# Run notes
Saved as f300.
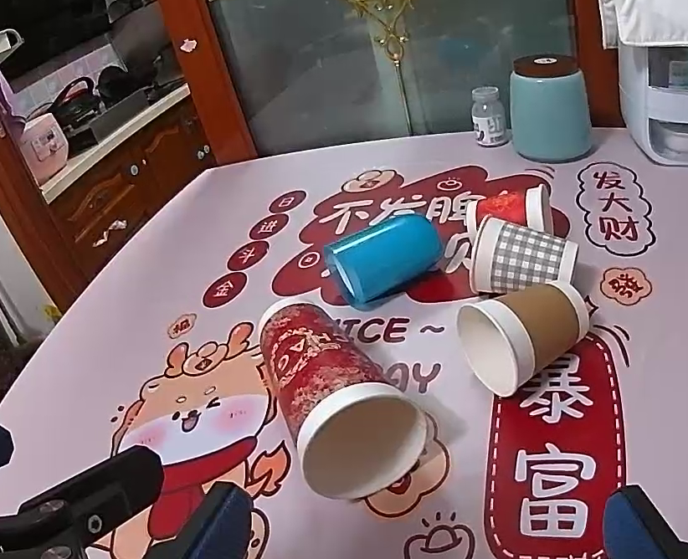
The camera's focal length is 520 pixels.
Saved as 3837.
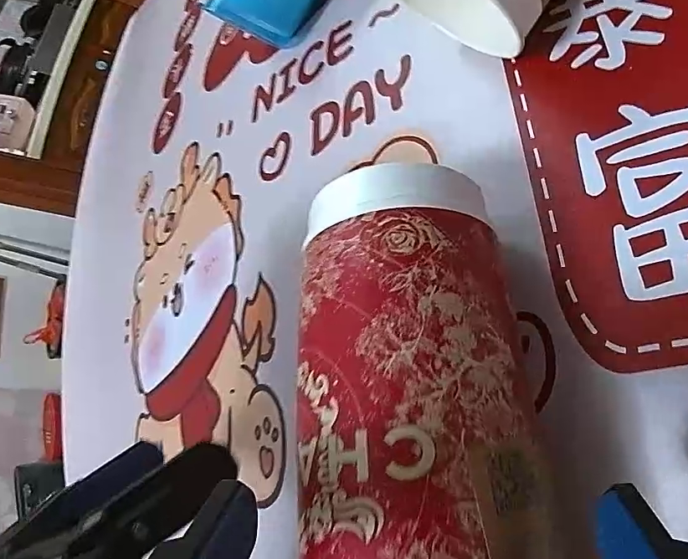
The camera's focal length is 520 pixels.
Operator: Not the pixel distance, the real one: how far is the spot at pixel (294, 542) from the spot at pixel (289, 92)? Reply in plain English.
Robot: They're about 26.3 cm apart.
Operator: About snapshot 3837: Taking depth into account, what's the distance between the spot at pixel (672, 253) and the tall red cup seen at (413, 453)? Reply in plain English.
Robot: Looks like 10.4 cm.
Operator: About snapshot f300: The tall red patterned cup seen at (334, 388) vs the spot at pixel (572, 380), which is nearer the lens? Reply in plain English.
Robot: That would be the tall red patterned cup seen at (334, 388).
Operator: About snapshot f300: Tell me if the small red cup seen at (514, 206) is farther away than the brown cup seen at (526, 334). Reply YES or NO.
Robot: YES
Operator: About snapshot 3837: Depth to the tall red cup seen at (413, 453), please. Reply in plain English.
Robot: That's 11.1 cm.
